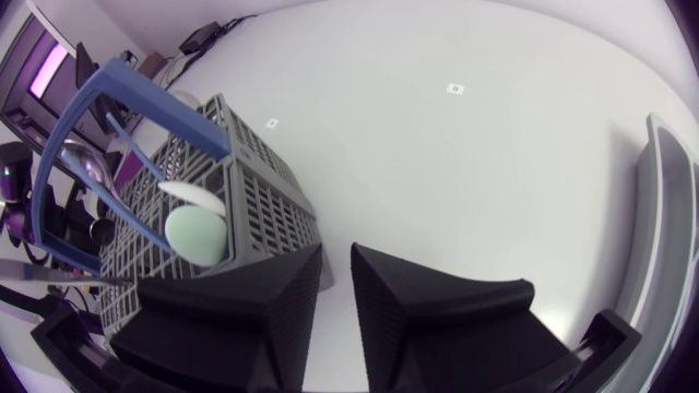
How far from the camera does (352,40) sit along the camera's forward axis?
0.35m

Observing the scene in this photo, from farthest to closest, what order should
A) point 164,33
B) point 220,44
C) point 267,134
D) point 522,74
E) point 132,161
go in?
point 164,33, point 220,44, point 132,161, point 267,134, point 522,74

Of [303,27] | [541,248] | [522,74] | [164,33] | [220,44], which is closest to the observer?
[541,248]

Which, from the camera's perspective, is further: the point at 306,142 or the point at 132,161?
the point at 132,161

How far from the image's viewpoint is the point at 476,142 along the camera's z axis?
20.3cm

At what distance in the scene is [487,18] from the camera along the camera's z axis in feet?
0.89

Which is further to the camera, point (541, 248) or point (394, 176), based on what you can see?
point (394, 176)

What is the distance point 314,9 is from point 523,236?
60.4 centimetres

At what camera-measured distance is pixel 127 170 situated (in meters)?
0.54

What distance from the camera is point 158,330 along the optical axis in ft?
0.10

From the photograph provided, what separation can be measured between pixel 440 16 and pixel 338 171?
0.31 meters

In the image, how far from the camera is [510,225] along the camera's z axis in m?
0.16

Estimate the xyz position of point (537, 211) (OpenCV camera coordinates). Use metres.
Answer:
(0.162, 0.022, 0.155)

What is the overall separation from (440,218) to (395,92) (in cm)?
15.5

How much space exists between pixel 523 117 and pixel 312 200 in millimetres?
231

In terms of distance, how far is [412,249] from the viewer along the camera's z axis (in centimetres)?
18.6

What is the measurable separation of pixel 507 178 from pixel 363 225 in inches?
5.27

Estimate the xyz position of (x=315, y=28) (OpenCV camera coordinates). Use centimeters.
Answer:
(-4.8, -30.7, 42.2)

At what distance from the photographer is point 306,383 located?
162 mm

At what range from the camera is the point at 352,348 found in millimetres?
166

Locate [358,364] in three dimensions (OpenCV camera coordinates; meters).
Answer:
(0.015, 0.142, 0.158)

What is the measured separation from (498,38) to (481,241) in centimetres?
27.9

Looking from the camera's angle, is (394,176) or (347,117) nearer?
(394,176)
